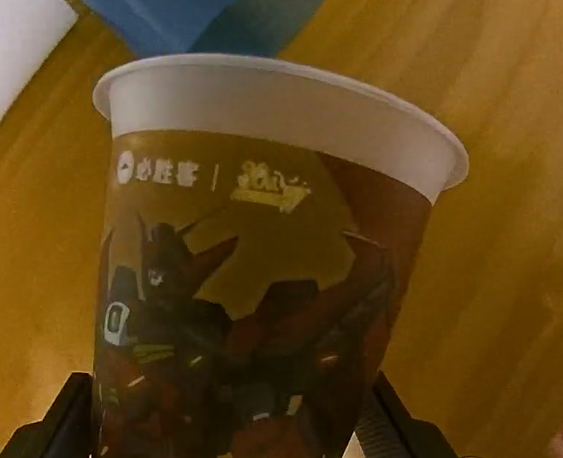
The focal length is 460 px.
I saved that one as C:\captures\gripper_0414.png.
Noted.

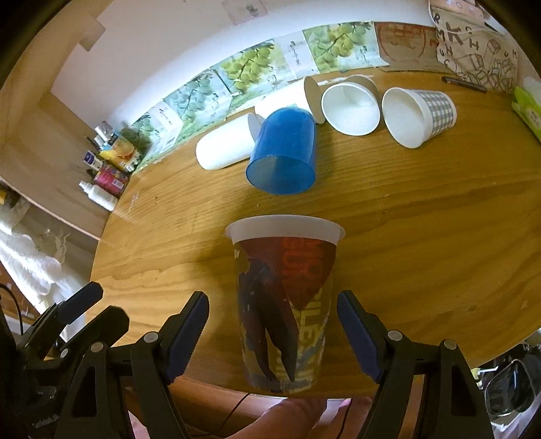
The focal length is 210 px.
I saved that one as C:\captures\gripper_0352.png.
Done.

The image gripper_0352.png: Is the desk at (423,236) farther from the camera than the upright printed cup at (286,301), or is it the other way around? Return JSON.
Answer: {"estimate": "desk"}
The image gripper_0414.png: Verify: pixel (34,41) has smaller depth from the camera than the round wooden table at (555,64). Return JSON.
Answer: {"estimate": true}
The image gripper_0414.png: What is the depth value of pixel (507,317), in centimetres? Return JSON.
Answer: {"estimate_cm": 17.1}
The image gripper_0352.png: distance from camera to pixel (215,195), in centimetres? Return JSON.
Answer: {"estimate_cm": 27.9}
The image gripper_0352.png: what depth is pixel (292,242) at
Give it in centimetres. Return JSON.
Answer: {"estimate_cm": 11.2}
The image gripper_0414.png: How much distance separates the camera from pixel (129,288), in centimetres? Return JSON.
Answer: {"estimate_cm": 7.5}
